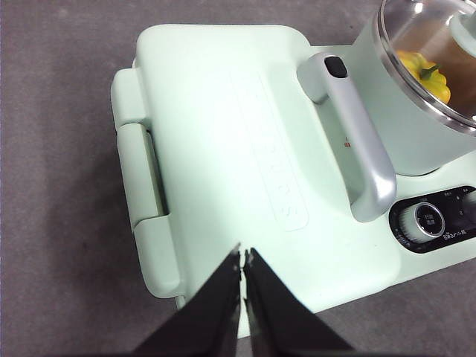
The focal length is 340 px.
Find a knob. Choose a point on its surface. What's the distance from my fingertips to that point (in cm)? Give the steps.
Where the fingertips would meet: pixel (246, 260), depth ≈ 12.3 cm
Knob: pixel (422, 221), depth ≈ 30.2 cm
Ahead = object depth − fingertip depth = 30.2 − 12.3 = 17.9 cm
Right of the fingertips ≈ 15.8 cm
Down from the fingertips ≈ 0.8 cm
Distance = √(ahead² + right² + down²) = √(17.9² + 15.8² + 0.8²) = 23.9 cm
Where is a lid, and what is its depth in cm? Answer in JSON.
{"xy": [435, 67], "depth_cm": 33.4}
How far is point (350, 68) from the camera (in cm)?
31.1
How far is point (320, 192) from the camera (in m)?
0.262
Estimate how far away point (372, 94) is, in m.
0.290
